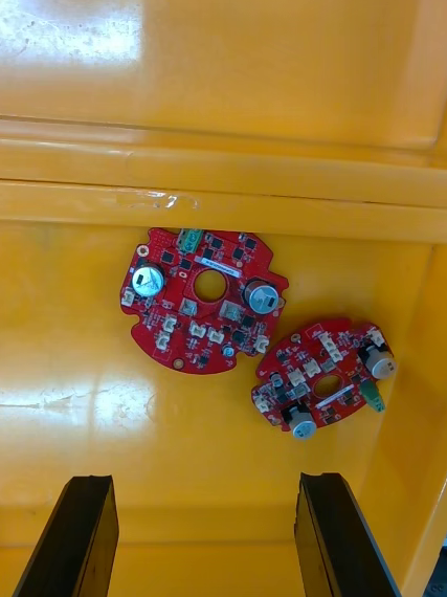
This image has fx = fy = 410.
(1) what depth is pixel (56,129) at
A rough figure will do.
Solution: 195 mm
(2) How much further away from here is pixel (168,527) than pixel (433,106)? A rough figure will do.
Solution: 99 mm
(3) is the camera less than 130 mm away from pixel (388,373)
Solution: nope
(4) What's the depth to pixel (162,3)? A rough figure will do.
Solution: 183 mm
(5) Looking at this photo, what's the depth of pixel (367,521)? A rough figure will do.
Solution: 318 mm
